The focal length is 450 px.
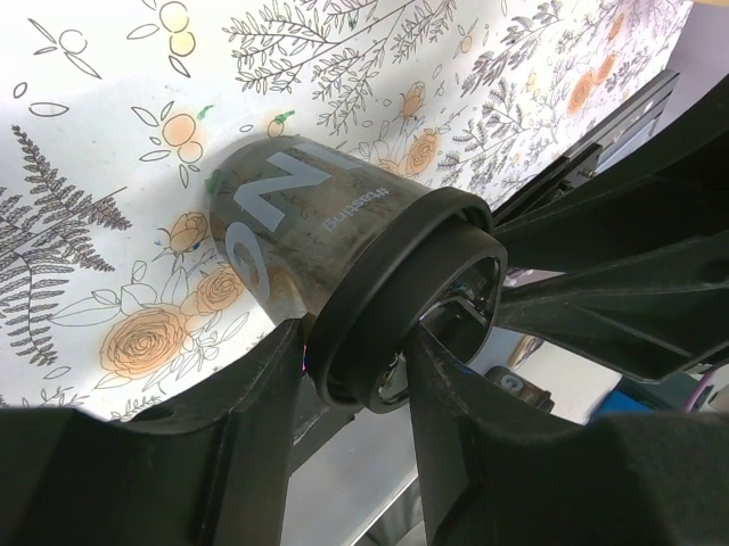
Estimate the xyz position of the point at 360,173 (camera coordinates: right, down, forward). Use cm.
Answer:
(0.2, -3.6, 15.4)

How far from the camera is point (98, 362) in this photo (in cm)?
19.1

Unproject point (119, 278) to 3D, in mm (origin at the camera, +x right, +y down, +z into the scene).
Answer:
(-94, 0, 177)

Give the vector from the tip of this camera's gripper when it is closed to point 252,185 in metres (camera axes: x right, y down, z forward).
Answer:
(-0.037, -0.052, 0.016)

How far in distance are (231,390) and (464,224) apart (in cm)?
8.7

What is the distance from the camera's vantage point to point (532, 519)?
0.158 feet

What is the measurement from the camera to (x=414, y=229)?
4.89 inches

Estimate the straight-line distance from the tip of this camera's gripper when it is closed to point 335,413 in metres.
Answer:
0.268

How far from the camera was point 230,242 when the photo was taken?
0.174 metres

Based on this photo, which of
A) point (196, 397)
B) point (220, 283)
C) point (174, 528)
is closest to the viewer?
point (174, 528)

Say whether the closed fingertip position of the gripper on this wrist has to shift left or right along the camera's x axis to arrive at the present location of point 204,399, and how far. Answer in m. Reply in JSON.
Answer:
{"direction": "left", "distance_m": 0.026}

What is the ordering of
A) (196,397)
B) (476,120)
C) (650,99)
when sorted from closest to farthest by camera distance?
(196,397) → (476,120) → (650,99)

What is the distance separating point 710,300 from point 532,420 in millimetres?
134

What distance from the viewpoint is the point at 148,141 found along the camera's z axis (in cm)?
15.7

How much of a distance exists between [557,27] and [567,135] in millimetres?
145

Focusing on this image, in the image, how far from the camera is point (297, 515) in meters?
0.476

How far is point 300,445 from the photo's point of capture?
1.242 feet

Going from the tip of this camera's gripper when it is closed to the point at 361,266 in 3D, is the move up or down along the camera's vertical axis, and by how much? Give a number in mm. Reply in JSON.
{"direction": "up", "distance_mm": 21}

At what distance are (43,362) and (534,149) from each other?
1.270 feet

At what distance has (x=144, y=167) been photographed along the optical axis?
161 millimetres

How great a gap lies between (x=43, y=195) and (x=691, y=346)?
0.232 metres

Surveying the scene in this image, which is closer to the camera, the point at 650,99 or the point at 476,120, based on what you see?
the point at 476,120

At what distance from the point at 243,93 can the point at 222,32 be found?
0.023 metres

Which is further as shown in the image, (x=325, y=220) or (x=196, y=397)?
(x=325, y=220)

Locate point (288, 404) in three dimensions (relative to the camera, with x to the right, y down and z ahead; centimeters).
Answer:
(-1.7, 3.3, 11.5)

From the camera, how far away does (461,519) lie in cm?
7.0

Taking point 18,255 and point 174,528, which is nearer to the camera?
point 174,528
